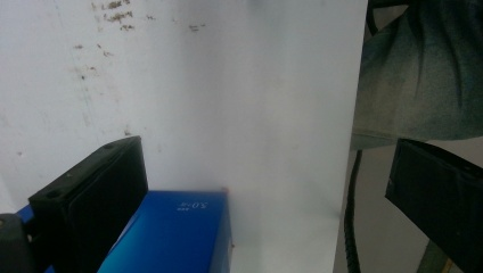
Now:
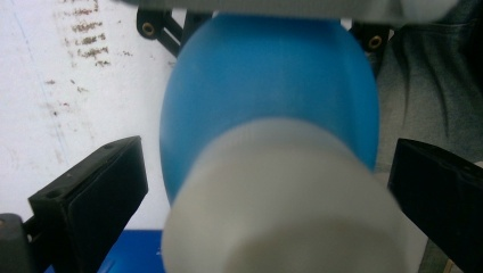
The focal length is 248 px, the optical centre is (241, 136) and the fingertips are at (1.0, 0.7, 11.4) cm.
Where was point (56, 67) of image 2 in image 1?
[83, 32]
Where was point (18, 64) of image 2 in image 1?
[49, 29]
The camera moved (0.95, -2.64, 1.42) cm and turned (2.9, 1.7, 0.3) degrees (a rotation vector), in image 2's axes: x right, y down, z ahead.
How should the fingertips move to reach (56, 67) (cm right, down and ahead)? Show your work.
In image 1: (83, 32)
Lens distortion: small
With the camera's turn undone = (83, 32) rotated by (-2.9, -1.7, -0.3) degrees = (75, 45)
Parallax in y = 45 - 67 = -22 px
Pixels from centre = 45 - 136 = -91 px
Depth = (focal length · move down - pixels from centre · move ahead) / parallax = (248 · (-2.64) - (-91) · 1.42) / (-22) = (-654.72 - (-129.22)) / (-22) = -525.5 / (-22) = 23.9 cm
Right of the camera ≈ -18.1 cm
Down from the camera ≈ -6.8 cm
From the fingertips = (right, down, depth) - fingertips = (-18.1, -6.8, 23.9) - (1.0, 0.7, 11.4) = (-19.1, -7.5, 12.5) cm
Would the fingertips close on that exact spot? no
